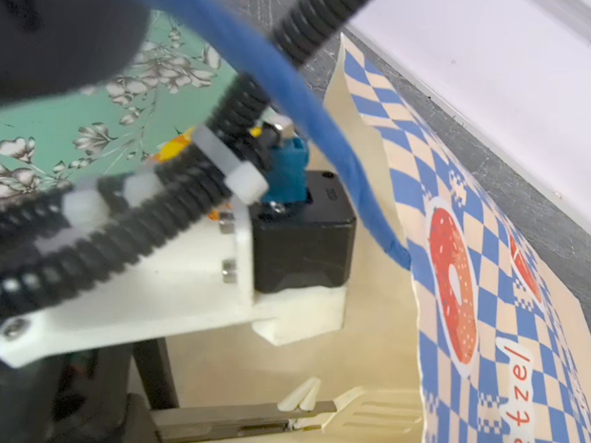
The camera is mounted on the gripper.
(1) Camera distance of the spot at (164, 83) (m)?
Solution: Approximately 0.606 metres.
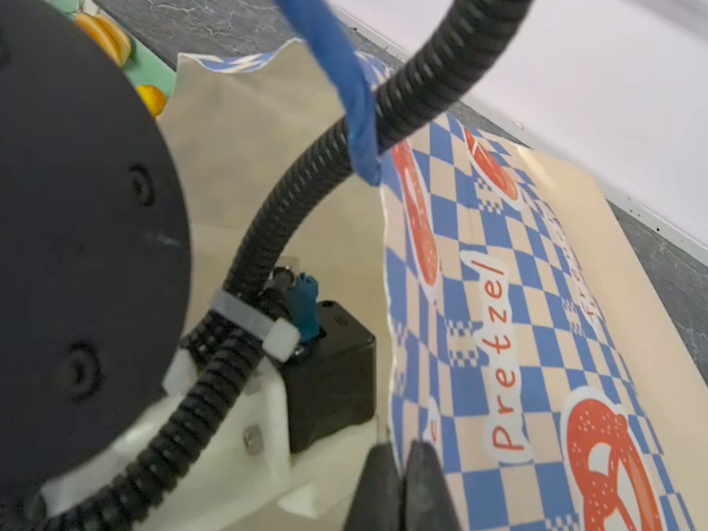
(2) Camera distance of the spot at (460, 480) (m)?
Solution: Approximately 0.144 metres.
